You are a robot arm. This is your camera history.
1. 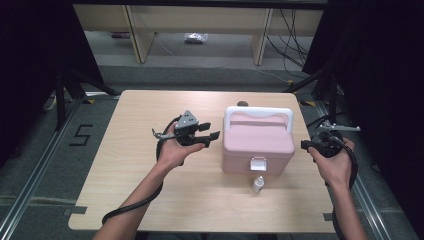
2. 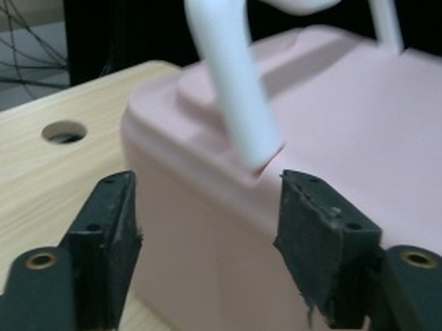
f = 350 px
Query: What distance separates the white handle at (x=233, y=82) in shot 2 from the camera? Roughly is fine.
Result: Maybe 12 centimeters.
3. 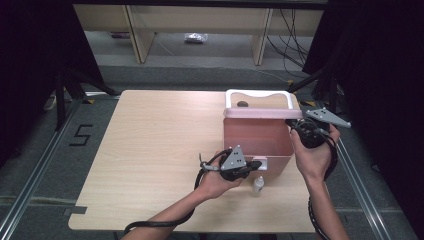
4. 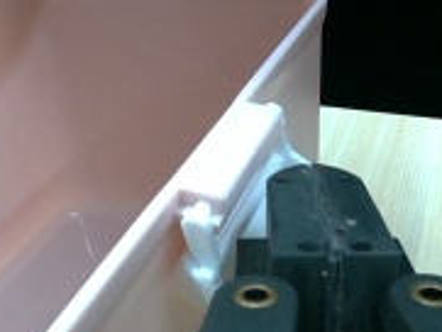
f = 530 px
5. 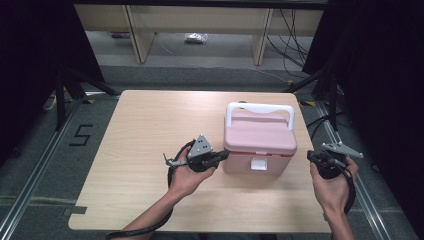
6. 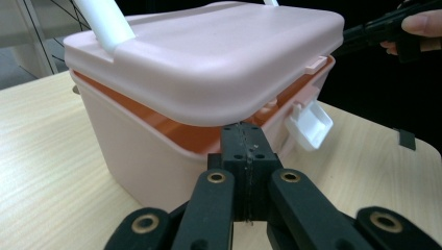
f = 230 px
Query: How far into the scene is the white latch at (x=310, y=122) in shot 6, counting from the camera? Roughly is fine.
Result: Estimated at 17 centimeters.
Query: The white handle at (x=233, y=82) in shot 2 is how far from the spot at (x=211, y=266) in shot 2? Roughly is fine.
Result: They're about 9 centimeters apart.
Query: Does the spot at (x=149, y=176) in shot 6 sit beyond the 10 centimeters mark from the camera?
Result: Yes
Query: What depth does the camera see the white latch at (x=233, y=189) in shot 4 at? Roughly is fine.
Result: 8 centimeters or so.
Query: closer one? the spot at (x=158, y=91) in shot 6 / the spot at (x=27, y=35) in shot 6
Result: The spot at (x=158, y=91) in shot 6, it seems.
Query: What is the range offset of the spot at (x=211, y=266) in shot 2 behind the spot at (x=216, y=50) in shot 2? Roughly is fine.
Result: Roughly 5 centimeters farther from the camera.
